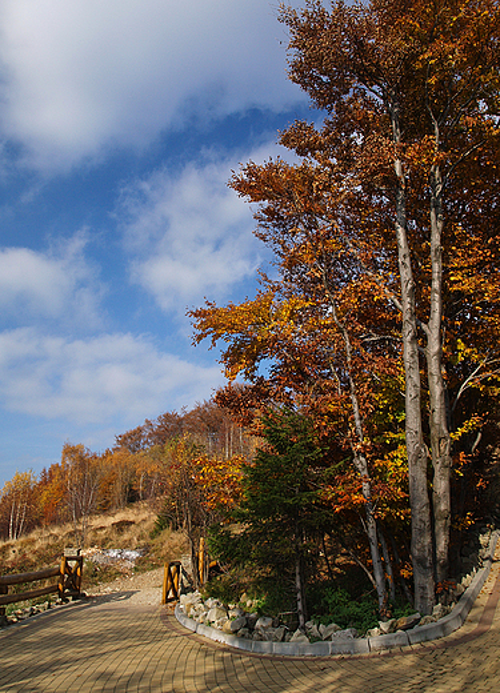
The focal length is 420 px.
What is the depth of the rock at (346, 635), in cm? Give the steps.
Endpoints: (331, 636), (357, 632)
Real size ≈ 34.7 cm
Size in the image = √((357 − 331)² + (636 − 632)²) = 26 px
Depth = focal length × real size / size in the image = 420 × 34.7 / 26 = 560.5 cm
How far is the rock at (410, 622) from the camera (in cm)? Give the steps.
Endpoints: (396, 625), (421, 618)
Real size ≈ 37.0 cm
Size in the image = √((421 − 396)² + (625 − 618)²) = 26 px
Depth = focal length × real size / size in the image = 420 × 37.0 / 26 = 597.7 cm
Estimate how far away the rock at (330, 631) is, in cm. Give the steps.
Endpoints: (318, 629), (341, 629)
Real size ≈ 32.1 cm
Size in the image = 341 − 318 = 23 px
Depth = focal length × real size / size in the image = 420 × 32.1 / 23 = 586.2 cm
